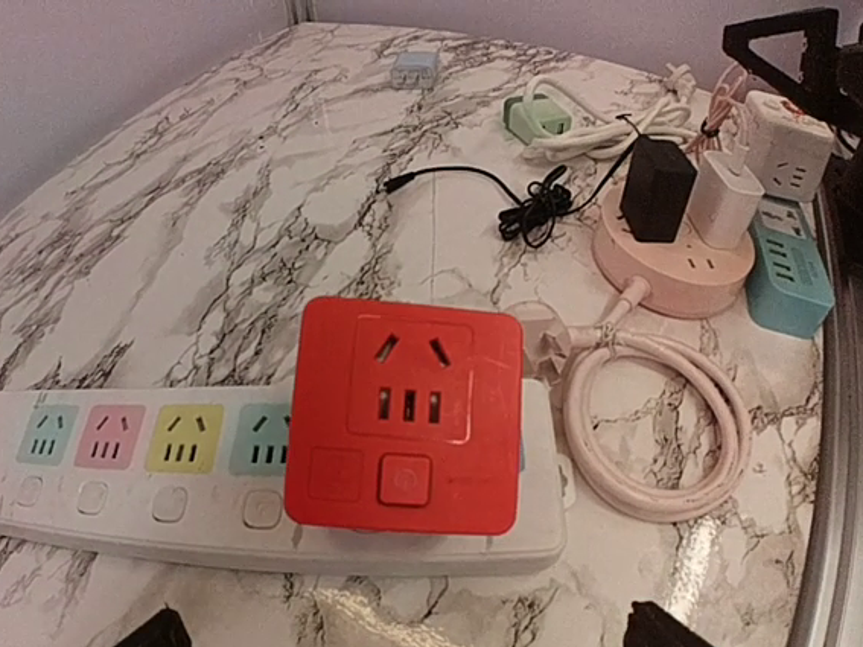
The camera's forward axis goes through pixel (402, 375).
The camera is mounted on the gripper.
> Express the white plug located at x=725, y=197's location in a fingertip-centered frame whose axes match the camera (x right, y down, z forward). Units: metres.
(0.175, -0.150, 0.138)
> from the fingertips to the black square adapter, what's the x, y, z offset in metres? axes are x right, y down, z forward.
(0.131, -0.155, 0.133)
